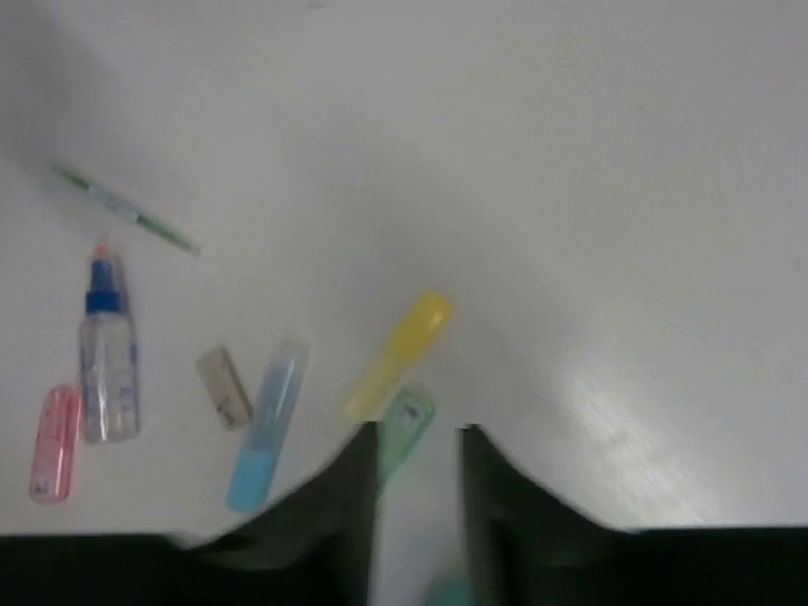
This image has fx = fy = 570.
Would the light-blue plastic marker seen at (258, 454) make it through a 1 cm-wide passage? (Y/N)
N.
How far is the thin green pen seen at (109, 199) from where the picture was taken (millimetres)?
About 412 mm.
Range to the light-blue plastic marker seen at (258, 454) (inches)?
About 15.0 in.
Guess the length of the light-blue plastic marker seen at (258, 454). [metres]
About 0.123 m.
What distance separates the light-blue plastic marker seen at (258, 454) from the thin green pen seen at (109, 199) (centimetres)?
About 22.0 cm.
